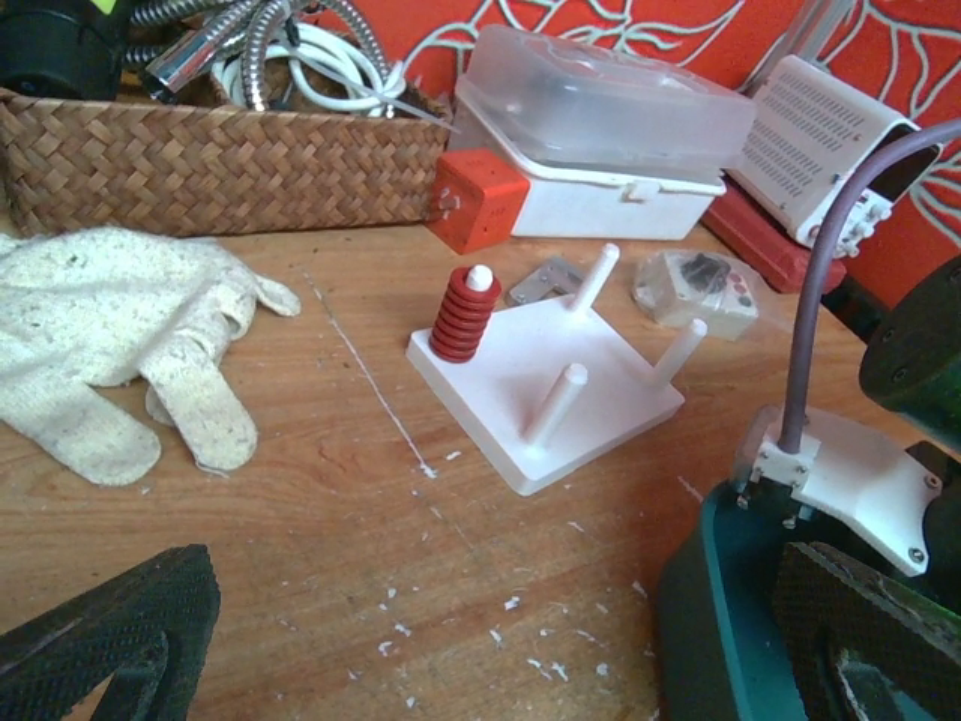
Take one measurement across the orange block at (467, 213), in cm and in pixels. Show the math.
True size ≈ 8.5 cm
Edge pixels: (453, 249), (493, 153)
Size in the image = √((493 − 453)² + (249 − 153)²) = 104 px
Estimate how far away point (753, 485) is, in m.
0.252
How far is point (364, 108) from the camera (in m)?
0.398
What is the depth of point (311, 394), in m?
0.318
